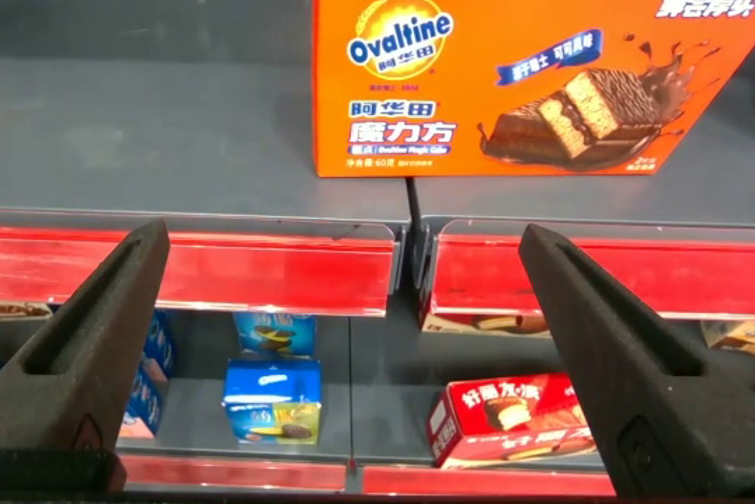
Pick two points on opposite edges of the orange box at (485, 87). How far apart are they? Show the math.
Actual size ≈ 17.3 cm
Endpoints: (313, 87), (722, 87)
Size in pixels = 722 - 313 = 409 px
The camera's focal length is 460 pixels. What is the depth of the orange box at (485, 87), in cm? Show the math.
Distance = focal length × actual size / size in pixels = 460 × 17.3 / 409 = 19.5 cm
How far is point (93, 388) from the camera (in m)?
0.078
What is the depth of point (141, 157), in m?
0.241
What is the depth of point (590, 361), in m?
0.093
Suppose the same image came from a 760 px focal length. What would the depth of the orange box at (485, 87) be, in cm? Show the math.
Distance = focal length × actual size / size in pixels = 760 × 17.3 / 409 = 32.1 cm
